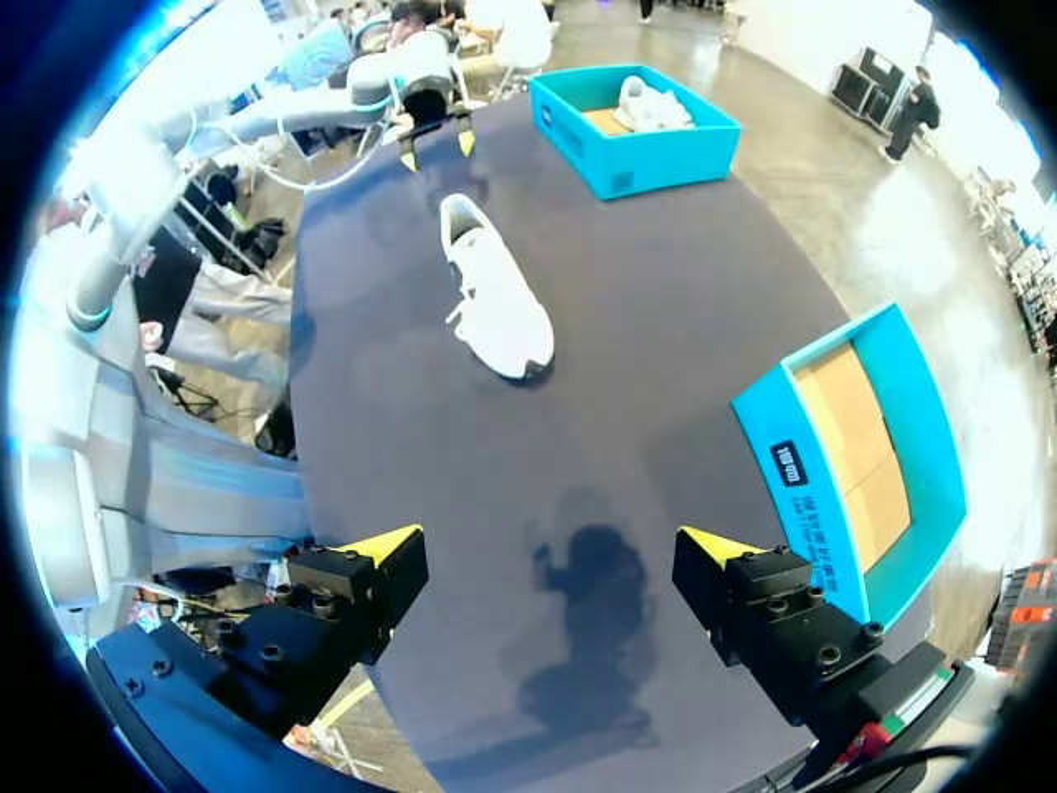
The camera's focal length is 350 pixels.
(1) Can you measure the shoe at column 497, row 318 to the shoebox at column 621, row 164 in inches?
Solution: 13.8 inches
(2) Ignore everything else; how wide is the shoe at column 497, row 318 in inches?
Solution: 3.6 inches
(3) Work out how far the shoe at column 497, row 318 is from the camera's viewpoint. Give it in inches.
Solution: 16.1 inches
(4) At what distance from the camera does the shoebox at column 621, row 164 appear in inches?
Solution: 18.4 inches
